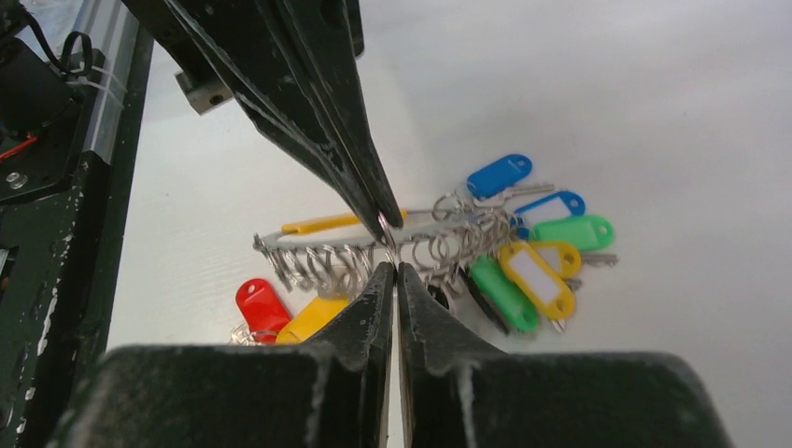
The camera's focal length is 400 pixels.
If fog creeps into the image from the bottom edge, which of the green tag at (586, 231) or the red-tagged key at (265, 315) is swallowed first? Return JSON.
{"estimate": "the red-tagged key"}
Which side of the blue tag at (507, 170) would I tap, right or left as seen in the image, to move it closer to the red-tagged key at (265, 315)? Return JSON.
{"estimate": "right"}
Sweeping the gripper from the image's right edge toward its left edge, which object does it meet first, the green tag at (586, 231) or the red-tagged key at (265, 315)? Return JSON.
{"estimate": "the green tag"}
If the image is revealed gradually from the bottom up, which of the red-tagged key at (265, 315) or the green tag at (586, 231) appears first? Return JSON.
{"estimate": "the red-tagged key"}
